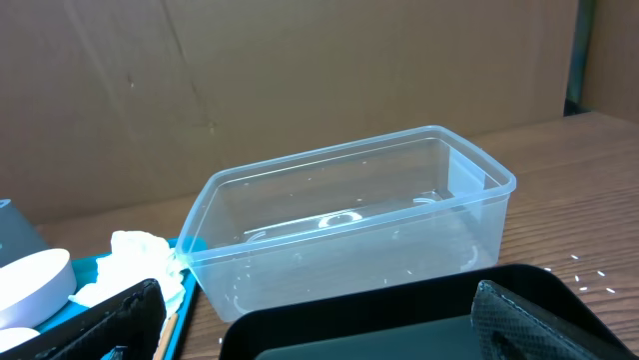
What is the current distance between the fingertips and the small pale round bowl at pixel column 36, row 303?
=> About 425 millimetres.
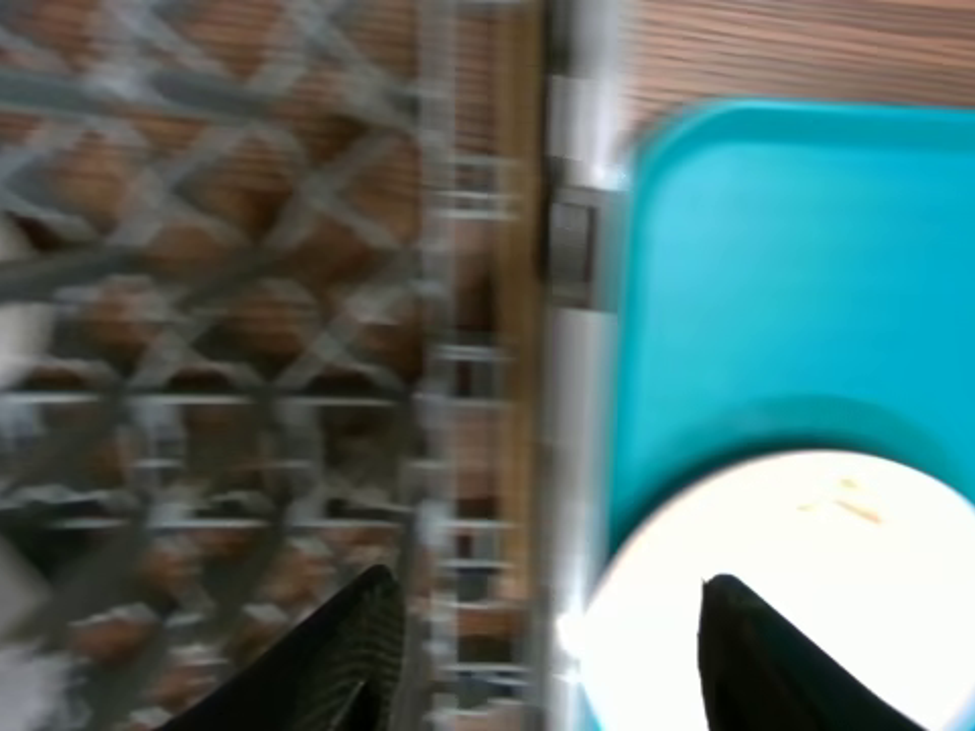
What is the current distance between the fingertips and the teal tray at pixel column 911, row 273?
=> About 241 millimetres.
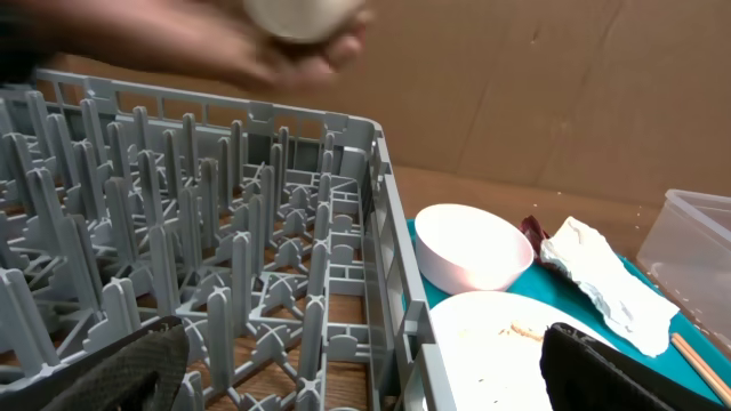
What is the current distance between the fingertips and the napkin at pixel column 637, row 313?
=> About 373 millimetres.
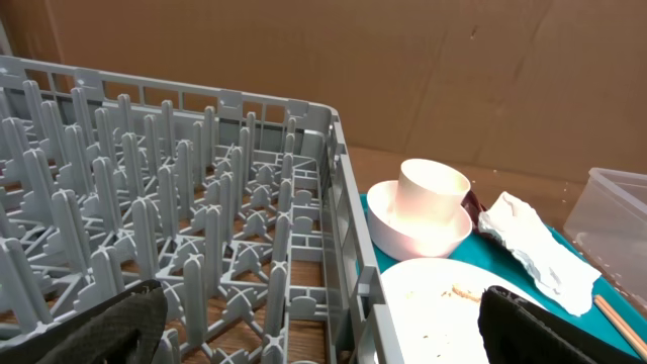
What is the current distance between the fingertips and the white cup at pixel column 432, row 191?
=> About 256 millimetres.
